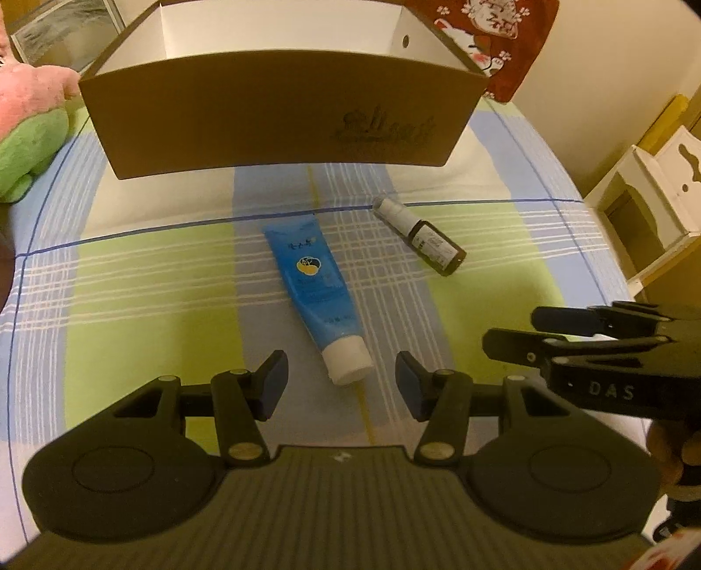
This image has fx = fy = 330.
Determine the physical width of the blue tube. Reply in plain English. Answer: About 1.5 inches.
